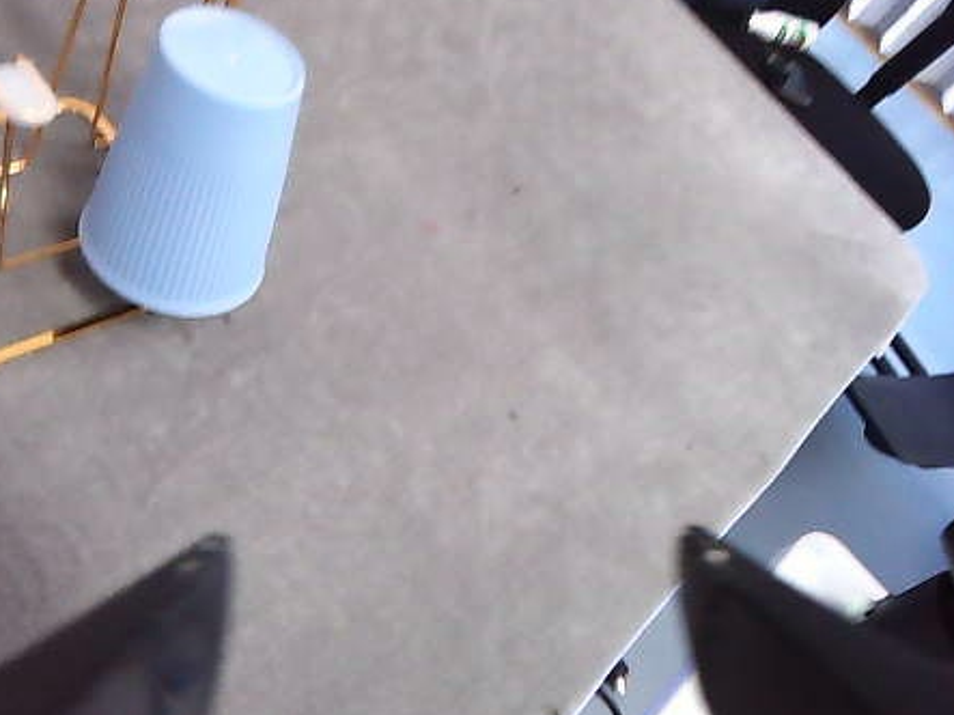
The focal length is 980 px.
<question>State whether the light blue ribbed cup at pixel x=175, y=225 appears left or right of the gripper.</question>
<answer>Left!</answer>
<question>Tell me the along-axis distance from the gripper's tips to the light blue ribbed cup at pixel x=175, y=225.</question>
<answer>About 0.277 m.</answer>
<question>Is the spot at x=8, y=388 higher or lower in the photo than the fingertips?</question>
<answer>Higher.</answer>
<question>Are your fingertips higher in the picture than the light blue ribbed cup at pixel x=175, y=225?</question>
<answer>No.</answer>
